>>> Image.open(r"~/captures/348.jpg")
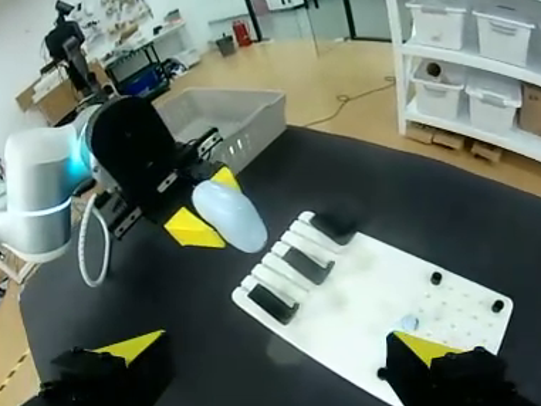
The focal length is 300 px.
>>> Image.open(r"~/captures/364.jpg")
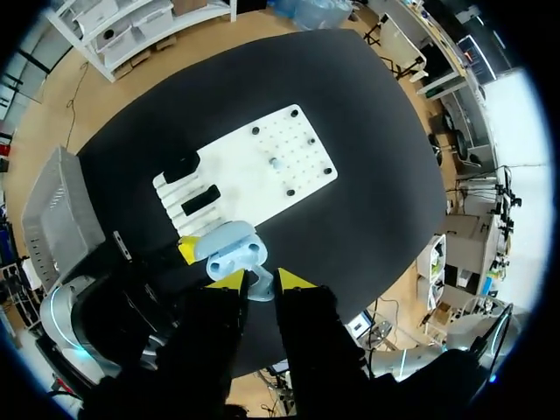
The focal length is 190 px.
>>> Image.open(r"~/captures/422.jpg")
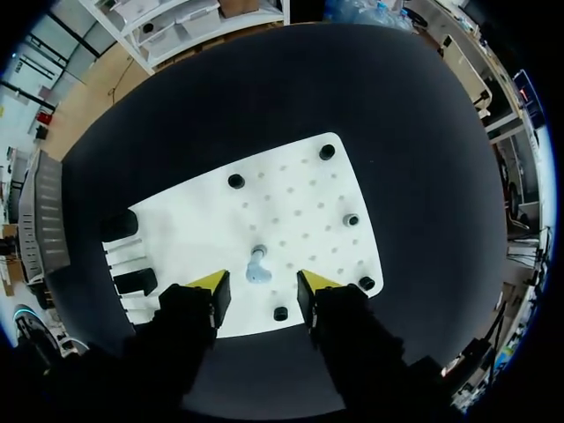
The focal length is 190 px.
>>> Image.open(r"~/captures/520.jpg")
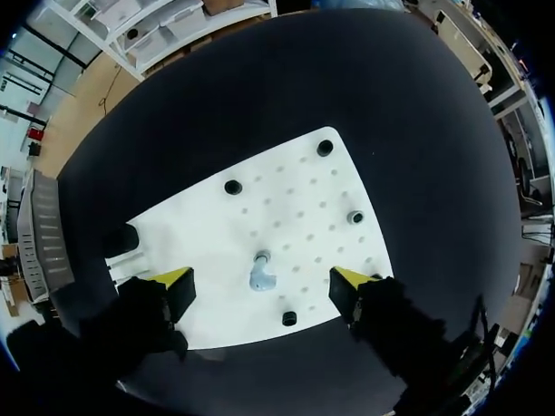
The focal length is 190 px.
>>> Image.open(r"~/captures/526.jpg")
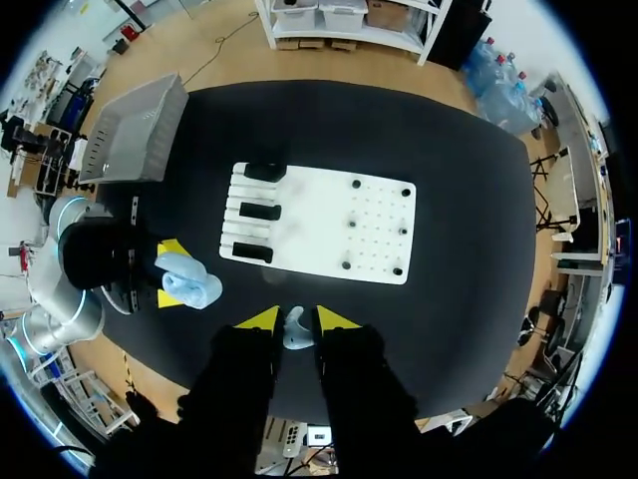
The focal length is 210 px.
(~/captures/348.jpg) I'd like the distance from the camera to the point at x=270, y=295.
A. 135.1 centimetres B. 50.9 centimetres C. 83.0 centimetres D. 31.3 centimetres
D
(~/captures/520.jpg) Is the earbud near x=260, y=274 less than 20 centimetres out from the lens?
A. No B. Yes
B
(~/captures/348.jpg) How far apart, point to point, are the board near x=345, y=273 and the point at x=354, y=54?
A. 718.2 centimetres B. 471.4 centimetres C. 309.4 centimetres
C
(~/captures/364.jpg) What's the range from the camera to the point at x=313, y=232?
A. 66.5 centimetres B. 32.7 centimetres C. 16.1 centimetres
B
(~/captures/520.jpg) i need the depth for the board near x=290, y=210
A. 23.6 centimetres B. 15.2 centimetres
B
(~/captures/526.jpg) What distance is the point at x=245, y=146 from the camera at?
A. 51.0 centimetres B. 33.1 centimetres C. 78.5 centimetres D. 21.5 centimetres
B
